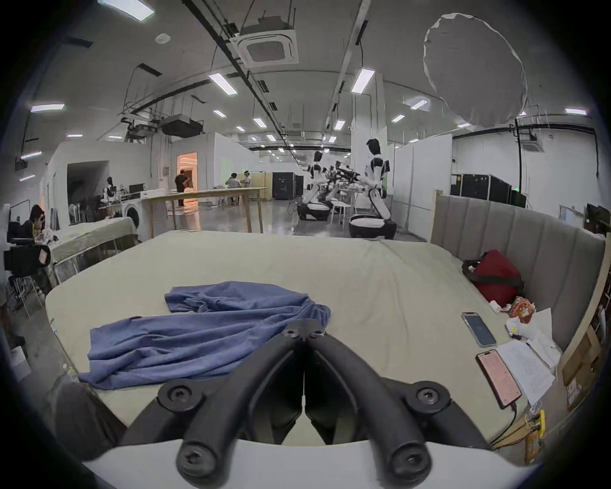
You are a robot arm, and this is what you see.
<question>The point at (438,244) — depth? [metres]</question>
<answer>Depth: 0.96 meters.</answer>
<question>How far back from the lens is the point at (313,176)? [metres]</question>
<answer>Somewhere near 3.65 meters.</answer>
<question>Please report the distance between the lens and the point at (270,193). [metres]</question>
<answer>I'd estimate 7.70 meters.</answer>
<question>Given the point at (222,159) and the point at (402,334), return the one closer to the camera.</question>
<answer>That's the point at (402,334).</answer>
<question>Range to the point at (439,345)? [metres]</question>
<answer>Roughly 0.29 meters from the viewpoint.</answer>
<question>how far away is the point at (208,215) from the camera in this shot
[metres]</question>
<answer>Looks like 4.99 meters.</answer>
